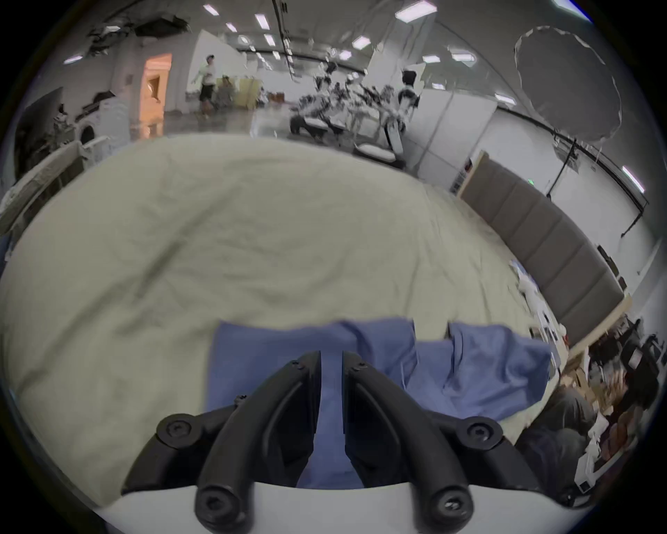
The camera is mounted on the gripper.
**Question:** How much distance separates the camera from pixel <354, 241>?
A. 7.1 cm
B. 3.3 cm
C. 33.0 cm
D. 15.3 cm
**Answer:** C

**Question:** Range to pixel <293, 224>?
A. 21.3 cm
B. 31.4 cm
**Answer:** B

**Question:** What's the camera's distance to pixel <446, 154>?
A. 237.9 cm
B. 346.5 cm
C. 163.4 cm
**Answer:** A

